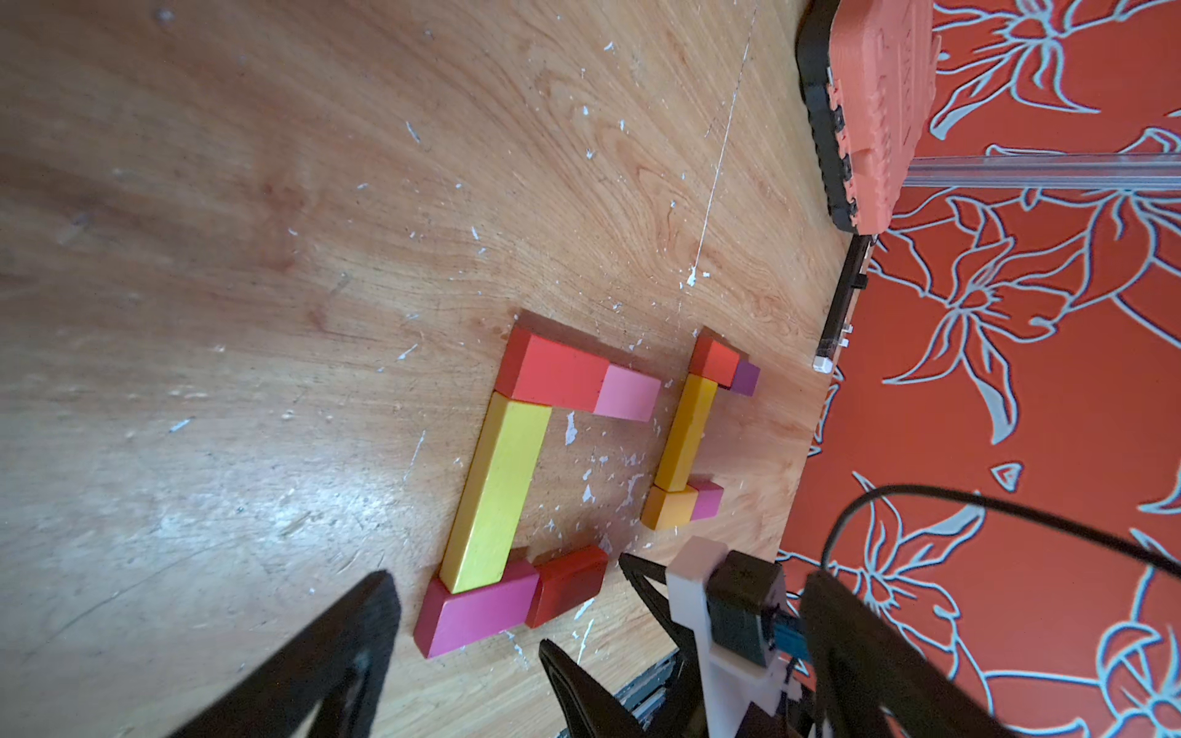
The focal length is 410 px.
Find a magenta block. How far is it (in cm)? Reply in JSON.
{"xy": [469, 616], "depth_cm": 20.2}
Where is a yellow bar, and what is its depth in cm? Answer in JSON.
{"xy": [514, 421], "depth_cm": 19.6}
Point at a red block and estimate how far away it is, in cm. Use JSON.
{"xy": [572, 575], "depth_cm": 26.2}
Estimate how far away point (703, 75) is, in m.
0.257
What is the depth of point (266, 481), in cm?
13.8
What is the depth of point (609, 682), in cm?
36.4
